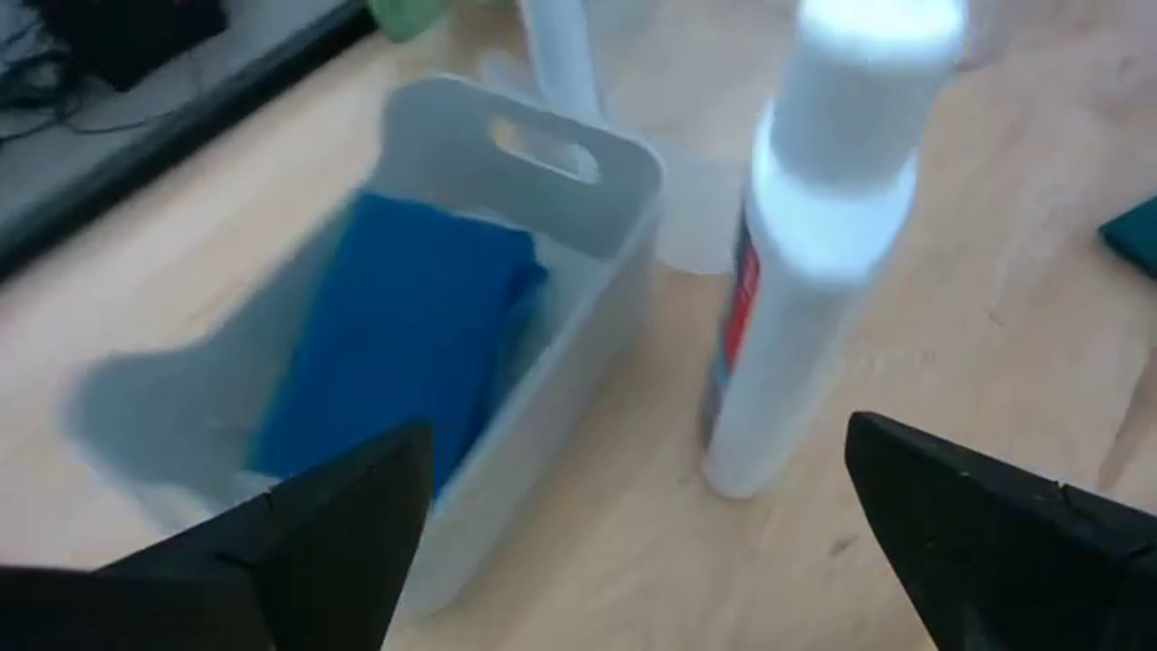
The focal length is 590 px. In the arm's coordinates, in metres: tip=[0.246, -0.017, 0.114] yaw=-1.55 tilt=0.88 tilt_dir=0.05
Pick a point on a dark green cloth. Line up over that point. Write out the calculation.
Dark green cloth: at (1123, 235)
Spot straight below the gripper: (624, 564)
Offset right in the image ≈ 0.247 m
Offset up in the image ≈ 0.144 m
Image right, in the arm's axes = (cos(yaw), sin(yaw)) = (cos(-1.55), sin(-1.55)) = (0.021, -1.000)
Image up, in the arm's axes = (-sin(yaw), cos(yaw)) = (1.000, 0.021)
Move = offset right * image right + offset up * image up = 0.247 * (0.021, -1.000) + 0.144 * (1.000, 0.021) = (0.149, -0.244) m
New position = tip + move = (0.246, -0.017) + (0.149, -0.244) = (0.395, -0.261) m
Distance to move = sqrt(0.149^2 + (-0.244)^2) = 0.286 m
Lined up to begin with (within 0.02 m)? 0.286 >= 0.02, so no
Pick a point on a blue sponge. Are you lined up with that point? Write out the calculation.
Blue sponge: at (436, 277)
Spot straight below the gripper: (624, 564)
Offset right in the image ≈ -0.073 m
Offset up in the image ≈ 0.099 m
Image right, in the arm's axes = (cos(yaw), sin(yaw)) = (cos(-1.55), sin(-1.55)) = (0.021, -1.000)
Image up, in the arm's axes = (-sin(yaw), cos(yaw)) = (1.000, 0.021)
Move = offset right * image right + offset up * image up = -0.073 * (0.021, -1.000) + 0.099 * (1.000, 0.021) = (0.097, 0.075) m
New position = tip + move = (0.246, -0.017) + (0.097, 0.075) = (0.343, 0.058) m
Distance to move = sqrt(0.097^2 + 0.075^2) = 0.123 m
Lined up (within 0.02 m)? 0.123 >= 0.02, so no
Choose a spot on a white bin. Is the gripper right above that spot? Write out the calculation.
White bin: at (443, 165)
Spot straight below the gripper: (624, 564)
Offset right in the image ≈ -0.082 m
Offset up in the image ≈ 0.174 m
Image right, in the arm's axes = (cos(yaw), sin(yaw)) = (cos(-1.55), sin(-1.55)) = (0.021, -1.000)
Image up, in the arm's axes = (-sin(yaw), cos(yaw)) = (1.000, 0.021)
Move = offset right * image right + offset up * image up = -0.082 * (0.021, -1.000) + 0.174 * (1.000, 0.021) = (0.172, 0.086) m
New position = tip + move = (0.246, -0.017) + (0.172, 0.086) = (0.418, 0.069) m
Distance to move = sqrt(0.172^2 + 0.086^2) = 0.192 m
Lined up (within 0.02 m)? 0.192 >= 0.02, so no
